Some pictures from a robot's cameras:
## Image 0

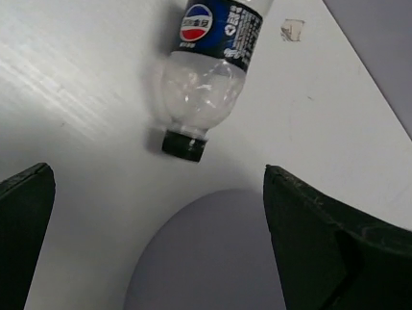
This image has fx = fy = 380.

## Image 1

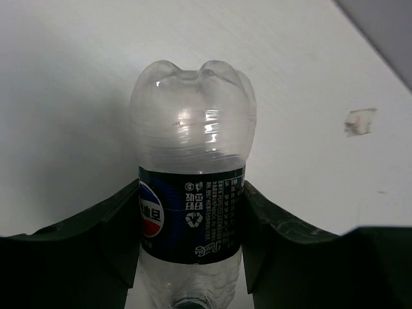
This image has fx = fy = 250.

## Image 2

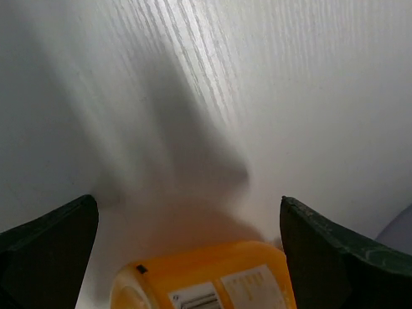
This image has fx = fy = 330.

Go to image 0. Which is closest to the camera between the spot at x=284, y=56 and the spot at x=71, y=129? the spot at x=71, y=129
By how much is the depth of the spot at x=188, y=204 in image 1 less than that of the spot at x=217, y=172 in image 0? 0.222 meters
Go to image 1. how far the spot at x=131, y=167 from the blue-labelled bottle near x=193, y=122 0.063 meters
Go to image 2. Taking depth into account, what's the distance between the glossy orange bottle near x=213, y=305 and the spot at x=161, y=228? 0.051 meters
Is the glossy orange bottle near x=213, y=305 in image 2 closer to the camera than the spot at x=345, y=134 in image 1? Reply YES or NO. YES
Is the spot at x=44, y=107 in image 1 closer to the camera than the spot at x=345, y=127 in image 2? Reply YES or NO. YES
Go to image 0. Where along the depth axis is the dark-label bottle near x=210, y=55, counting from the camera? 0.249 meters
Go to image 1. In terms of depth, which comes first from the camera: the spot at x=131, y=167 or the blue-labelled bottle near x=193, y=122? the blue-labelled bottle near x=193, y=122
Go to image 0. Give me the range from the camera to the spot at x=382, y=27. 0.370 meters
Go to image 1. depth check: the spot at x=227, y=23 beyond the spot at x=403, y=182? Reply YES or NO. NO
